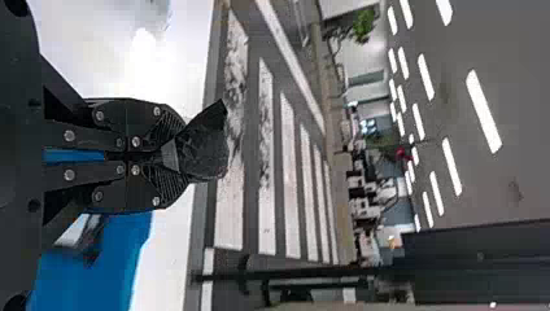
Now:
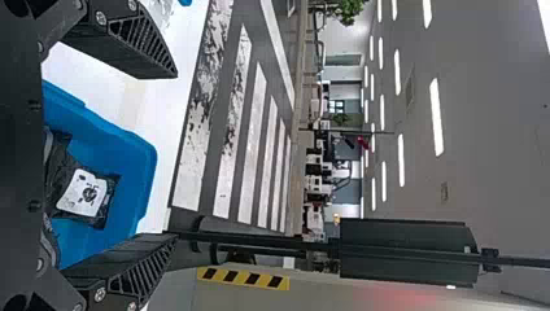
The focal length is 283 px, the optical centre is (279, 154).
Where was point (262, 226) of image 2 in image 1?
[313, 258]
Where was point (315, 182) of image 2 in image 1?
[362, 205]
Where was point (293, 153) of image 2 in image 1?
[333, 178]
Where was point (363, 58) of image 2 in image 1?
[386, 73]
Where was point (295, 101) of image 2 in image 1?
[325, 126]
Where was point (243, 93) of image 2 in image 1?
[271, 124]
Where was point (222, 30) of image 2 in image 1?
[240, 65]
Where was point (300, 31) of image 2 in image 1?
[317, 59]
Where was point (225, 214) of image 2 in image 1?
[271, 250]
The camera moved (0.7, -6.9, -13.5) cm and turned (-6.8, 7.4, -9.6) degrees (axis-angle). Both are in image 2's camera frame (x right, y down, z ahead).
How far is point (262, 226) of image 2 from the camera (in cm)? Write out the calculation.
In image 1: (313, 258)
Lens distortion: small
Without the rotation = (313, 258) rotated by (6.8, -7.4, 9.6) degrees = (262, 222)
Parallax in y = 222 - 226 = -4 px, too small to triangulate
Depth by eye ≈ 460.4 cm
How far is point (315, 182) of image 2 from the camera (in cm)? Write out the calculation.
In image 1: (362, 205)
Lens distortion: small
Without the rotation = (362, 205) rotated by (6.8, -7.4, 9.6) degrees = (316, 180)
Parallax in y = 180 - 182 = -2 px, too small to triangulate
Depth by eye ≈ 976.3 cm
